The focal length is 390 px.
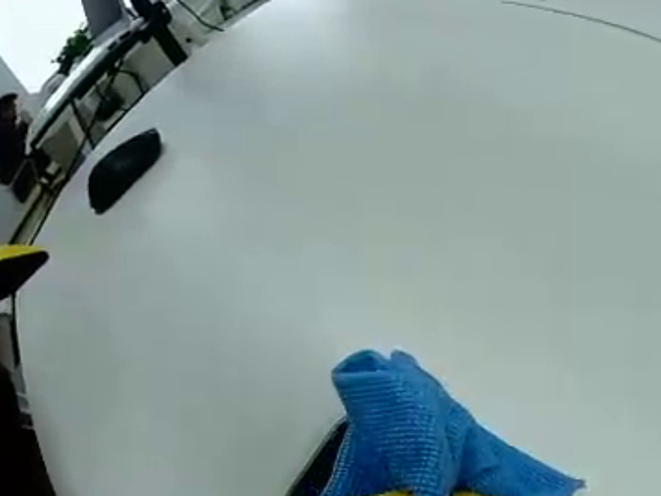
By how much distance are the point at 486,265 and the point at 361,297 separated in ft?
0.190

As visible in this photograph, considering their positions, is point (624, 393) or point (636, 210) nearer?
point (624, 393)

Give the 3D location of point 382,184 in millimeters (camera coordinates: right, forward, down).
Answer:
(28, 215, -36)

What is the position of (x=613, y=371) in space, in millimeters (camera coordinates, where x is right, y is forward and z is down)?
(106, 114, 44)

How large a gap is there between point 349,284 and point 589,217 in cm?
12.0

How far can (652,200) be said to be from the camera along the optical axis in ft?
0.479

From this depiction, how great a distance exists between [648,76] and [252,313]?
0.316 meters

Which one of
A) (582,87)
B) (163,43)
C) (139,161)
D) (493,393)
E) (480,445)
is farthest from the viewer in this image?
(163,43)

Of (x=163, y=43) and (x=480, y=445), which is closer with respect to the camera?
(x=480, y=445)

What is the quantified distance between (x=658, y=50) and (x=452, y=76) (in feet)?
0.632

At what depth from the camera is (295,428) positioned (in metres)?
0.153

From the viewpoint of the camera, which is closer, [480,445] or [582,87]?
[480,445]

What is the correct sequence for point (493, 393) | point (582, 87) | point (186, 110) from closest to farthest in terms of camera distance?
point (493, 393) → point (582, 87) → point (186, 110)

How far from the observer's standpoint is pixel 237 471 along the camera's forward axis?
0.152 m

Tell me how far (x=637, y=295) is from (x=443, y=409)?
0.104m

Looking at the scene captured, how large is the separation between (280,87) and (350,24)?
131 millimetres

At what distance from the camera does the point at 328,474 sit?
13.2cm

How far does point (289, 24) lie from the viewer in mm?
477

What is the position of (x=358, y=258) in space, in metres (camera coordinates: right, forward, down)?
(0.014, 0.191, 0.005)

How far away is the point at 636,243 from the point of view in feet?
0.453

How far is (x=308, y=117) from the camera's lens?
0.289 m

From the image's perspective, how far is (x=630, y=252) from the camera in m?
0.137

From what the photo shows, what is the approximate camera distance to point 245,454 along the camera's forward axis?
0.155m
